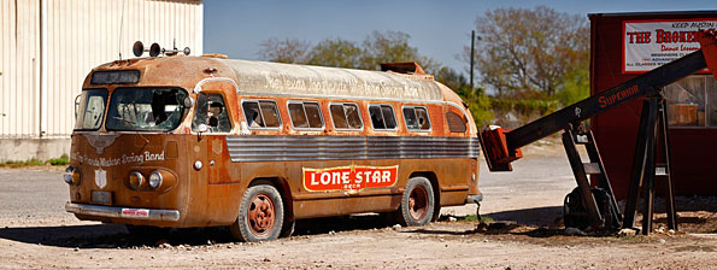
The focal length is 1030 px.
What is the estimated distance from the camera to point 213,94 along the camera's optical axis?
1341 cm

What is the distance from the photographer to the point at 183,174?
13.0 metres

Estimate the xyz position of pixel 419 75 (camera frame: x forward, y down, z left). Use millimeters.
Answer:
(17790, -1032, -1063)

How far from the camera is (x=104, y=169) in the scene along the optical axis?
13.3 m

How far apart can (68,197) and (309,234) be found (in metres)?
8.50

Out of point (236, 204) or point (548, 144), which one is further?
point (548, 144)

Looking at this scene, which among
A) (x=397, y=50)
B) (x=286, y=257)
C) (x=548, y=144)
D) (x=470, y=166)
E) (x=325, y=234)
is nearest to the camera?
(x=286, y=257)

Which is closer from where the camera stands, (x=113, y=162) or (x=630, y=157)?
(x=113, y=162)

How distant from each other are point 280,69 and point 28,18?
871 inches

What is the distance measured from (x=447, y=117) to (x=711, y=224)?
4.64 meters

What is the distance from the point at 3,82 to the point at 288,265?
83.0 feet

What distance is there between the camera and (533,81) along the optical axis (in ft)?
229

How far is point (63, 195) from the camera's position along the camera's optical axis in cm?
2256

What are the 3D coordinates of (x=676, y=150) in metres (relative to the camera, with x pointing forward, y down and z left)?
(19.73, 0.29, -6.11)

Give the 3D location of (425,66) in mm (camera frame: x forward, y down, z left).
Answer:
(60754, -4022, -3987)

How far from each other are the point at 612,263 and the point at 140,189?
19.2ft

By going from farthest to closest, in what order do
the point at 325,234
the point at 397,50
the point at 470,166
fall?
the point at 397,50
the point at 470,166
the point at 325,234

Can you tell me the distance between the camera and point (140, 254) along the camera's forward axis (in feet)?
40.4

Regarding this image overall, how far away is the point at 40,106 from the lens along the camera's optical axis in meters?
34.6

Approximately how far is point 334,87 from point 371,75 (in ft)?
4.08

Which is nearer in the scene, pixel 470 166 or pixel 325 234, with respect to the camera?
pixel 325 234

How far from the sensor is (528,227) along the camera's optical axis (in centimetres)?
1627

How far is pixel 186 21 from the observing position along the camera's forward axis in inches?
1489
